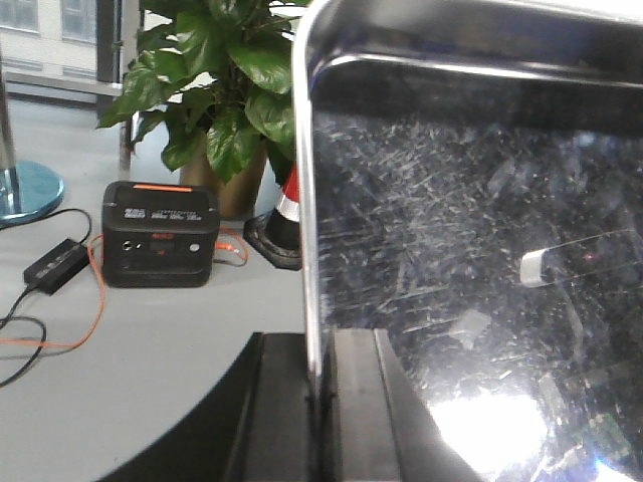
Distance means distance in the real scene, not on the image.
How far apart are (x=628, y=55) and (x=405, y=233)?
13.0 centimetres

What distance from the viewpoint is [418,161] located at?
185 mm

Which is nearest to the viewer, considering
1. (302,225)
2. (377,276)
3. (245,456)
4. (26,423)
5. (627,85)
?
(245,456)

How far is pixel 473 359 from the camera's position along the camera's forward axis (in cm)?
17.0

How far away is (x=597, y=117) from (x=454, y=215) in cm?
9.6

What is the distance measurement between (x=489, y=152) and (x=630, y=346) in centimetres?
10.3

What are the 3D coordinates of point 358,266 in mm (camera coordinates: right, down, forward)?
(16, 15, 165)

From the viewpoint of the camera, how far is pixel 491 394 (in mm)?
172

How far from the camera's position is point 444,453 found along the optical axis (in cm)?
7.1

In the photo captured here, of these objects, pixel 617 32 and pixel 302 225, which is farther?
pixel 617 32

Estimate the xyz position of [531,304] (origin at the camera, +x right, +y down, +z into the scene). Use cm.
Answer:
(8.2, 3.1, 18.3)

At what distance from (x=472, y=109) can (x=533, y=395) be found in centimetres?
10.9

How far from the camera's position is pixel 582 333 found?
19.5 centimetres

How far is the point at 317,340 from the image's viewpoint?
0.10 metres

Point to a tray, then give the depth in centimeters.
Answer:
(473,252), 17.9 centimeters

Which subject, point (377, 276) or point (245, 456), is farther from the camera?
point (377, 276)

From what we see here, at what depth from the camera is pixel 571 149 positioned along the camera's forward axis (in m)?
0.22

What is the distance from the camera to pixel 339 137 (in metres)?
0.18
